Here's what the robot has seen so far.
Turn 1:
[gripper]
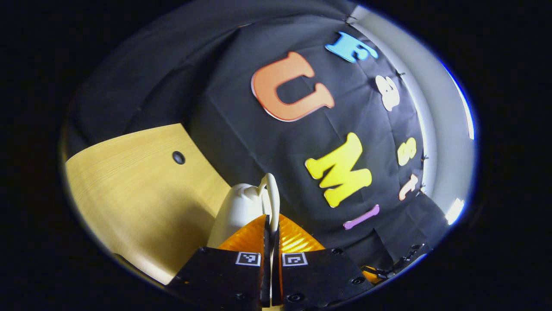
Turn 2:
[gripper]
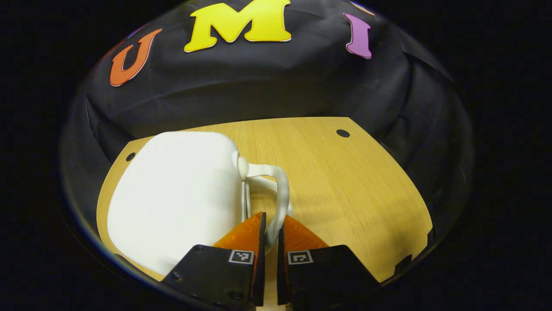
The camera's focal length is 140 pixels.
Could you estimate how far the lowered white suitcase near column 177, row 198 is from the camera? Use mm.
114
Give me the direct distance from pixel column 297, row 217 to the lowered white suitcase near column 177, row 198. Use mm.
192
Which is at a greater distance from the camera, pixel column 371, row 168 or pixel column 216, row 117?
pixel column 216, row 117
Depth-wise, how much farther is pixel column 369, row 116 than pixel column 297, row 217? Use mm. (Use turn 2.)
330
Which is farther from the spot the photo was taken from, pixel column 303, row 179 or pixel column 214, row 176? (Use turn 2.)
pixel column 303, row 179
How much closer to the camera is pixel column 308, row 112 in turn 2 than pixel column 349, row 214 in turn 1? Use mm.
180
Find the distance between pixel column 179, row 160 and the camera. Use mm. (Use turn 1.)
372
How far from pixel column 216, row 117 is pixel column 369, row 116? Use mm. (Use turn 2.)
704
